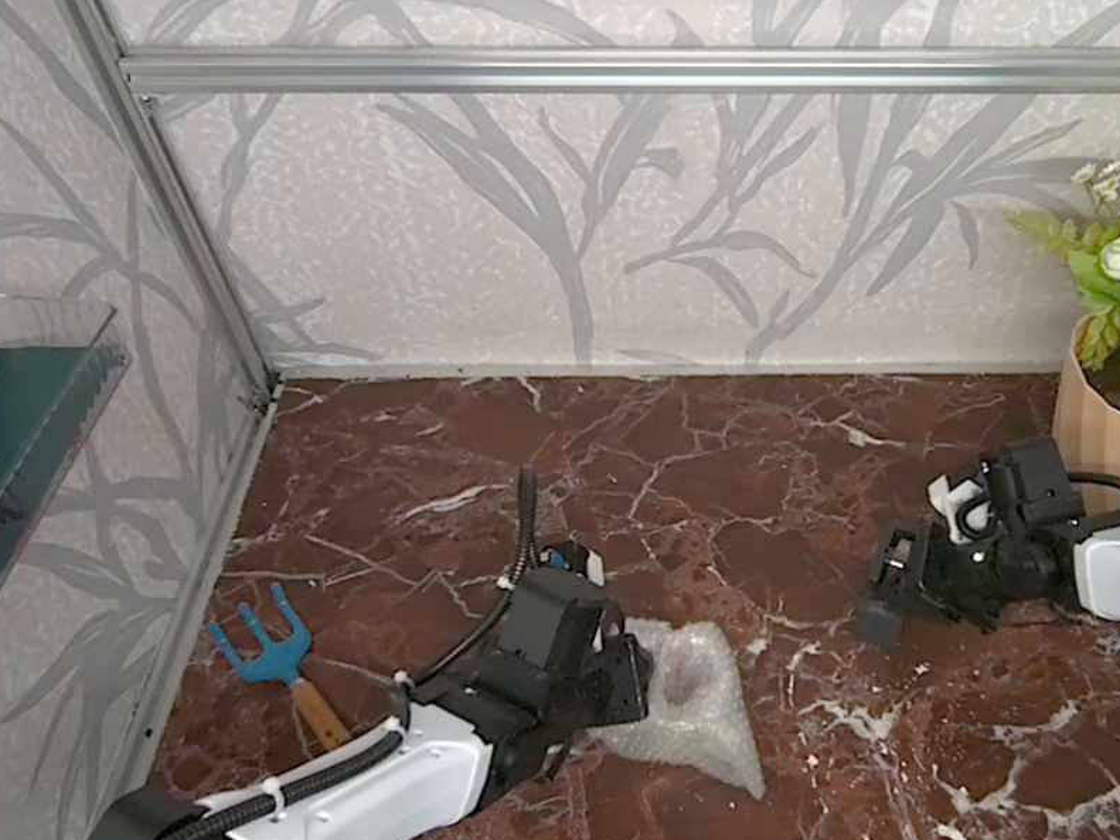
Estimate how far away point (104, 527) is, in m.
0.972
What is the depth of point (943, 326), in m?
1.232
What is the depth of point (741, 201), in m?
1.098
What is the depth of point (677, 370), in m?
1.248
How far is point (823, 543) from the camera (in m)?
1.079
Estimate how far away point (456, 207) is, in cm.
109.9
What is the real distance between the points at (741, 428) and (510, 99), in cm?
42.5
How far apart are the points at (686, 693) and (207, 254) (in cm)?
69.0
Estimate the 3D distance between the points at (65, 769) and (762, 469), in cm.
71.2
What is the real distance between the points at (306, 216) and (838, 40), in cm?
57.4
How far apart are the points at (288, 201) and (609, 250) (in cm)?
33.6
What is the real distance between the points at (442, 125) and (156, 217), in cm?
31.0
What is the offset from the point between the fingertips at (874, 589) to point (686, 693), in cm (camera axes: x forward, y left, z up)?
-8.4, 17.5, -7.9
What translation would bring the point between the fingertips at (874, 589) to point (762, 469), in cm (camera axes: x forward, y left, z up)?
16.0, 9.7, 11.3
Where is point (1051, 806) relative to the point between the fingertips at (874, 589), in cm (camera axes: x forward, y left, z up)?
-8.0, -14.1, -17.8
